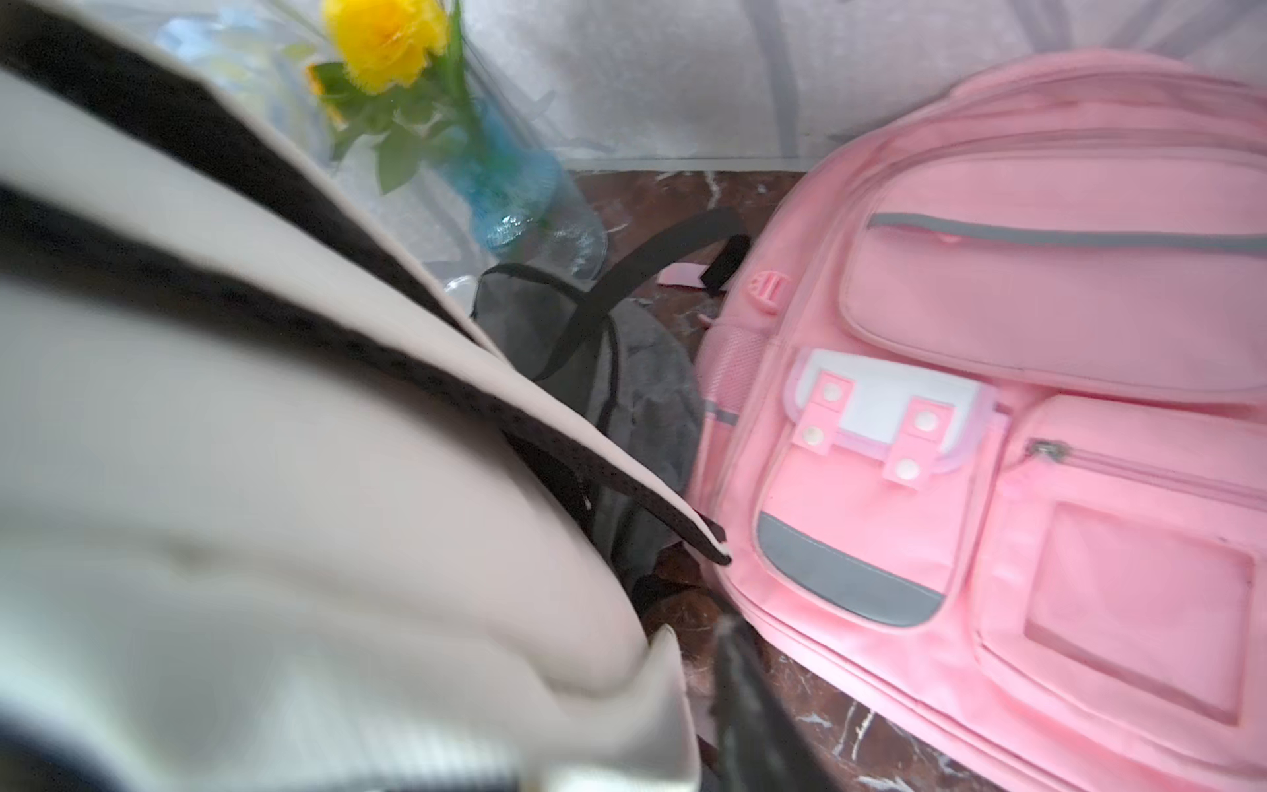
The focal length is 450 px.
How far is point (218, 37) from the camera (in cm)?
22.1
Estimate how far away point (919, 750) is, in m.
0.272
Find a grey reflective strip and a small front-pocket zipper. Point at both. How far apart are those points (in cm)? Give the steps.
Grey reflective strip: pixel (877, 595), depth ≈ 26.6 cm
Small front-pocket zipper: pixel (1058, 452), depth ≈ 25.0 cm
Offset in the image plane ≈ 12.4 cm
Depth offset = 26.6 - 25.0 = 1.6 cm
Total distance = sqrt(offset in the image plane^2 + depth offset^2) = sqrt(12.4^2 + 1.6^2) = 12.5 cm
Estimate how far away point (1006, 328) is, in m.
0.284
